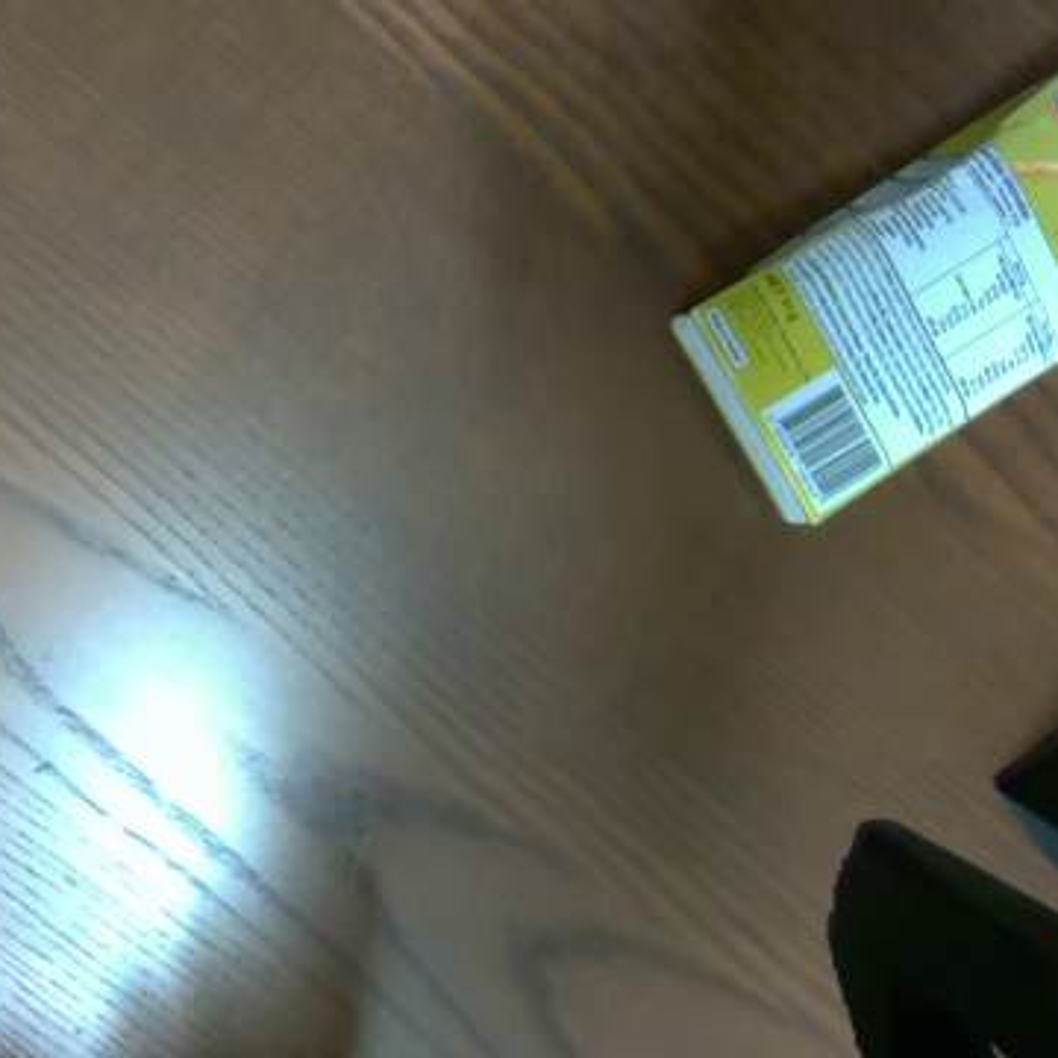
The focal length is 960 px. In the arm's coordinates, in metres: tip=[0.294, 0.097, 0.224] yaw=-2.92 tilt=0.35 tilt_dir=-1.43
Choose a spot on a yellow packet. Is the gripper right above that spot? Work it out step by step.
Yellow packet: at (1018, 245)
Going straight down, the gripper lands at: (363, 552)
Error right in the image ≈ 0.197 m
Error up in the image ≈ 0.101 m
Image right, in the arm's axes = (cos(yaw), sin(yaw)) = (cos(-2.92), sin(-2.92)) = (-0.976, -0.220)
Image up, in the arm's axes = (-sin(yaw), cos(yaw)) = (0.220, -0.976)
Move = error right · image right + error up · image up = 0.197 · (-0.976, -0.220) + 0.101 · (0.220, -0.976) = (-0.170, -0.142) m
Target = tip + move = (0.294, 0.097) + (-0.170, -0.142) = (0.124, -0.045) m
Length of the move = √((-0.170)² + (-0.142)²) = 0.222 m
Lined up (within 0.02 m)? 0.222 ≥ 0.02, so no
